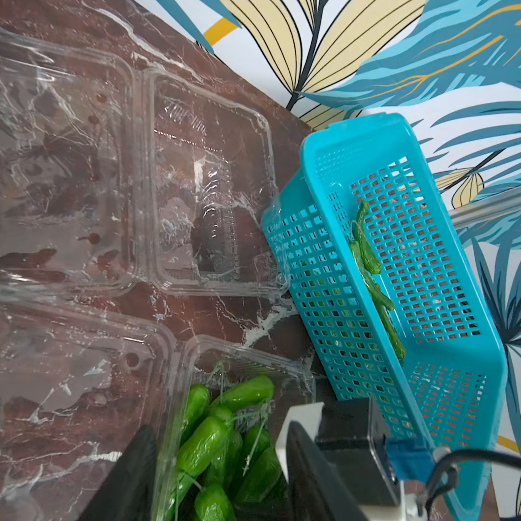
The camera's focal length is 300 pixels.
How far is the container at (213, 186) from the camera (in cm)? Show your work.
True size ≈ 22.4 cm
Opposite edges: (216, 95), (217, 294)
Size in the image = √((217 − 216)² + (294 − 95)²) = 199 px
Distance from the camera = focal length × true size / size in the image = 300 × 22.4 / 199 = 33.8 cm
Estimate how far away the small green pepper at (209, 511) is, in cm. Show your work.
True size ≈ 2.4 cm
Opposite edges: (196, 515), (232, 506)
Size in the image = √((232 − 196)² + (515 − 506)²) = 37 px
Distance from the camera = focal length × true size / size in the image = 300 × 2.4 / 37 = 19.5 cm
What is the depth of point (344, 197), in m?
0.455
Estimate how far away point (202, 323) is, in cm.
27.6
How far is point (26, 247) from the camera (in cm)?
21.1
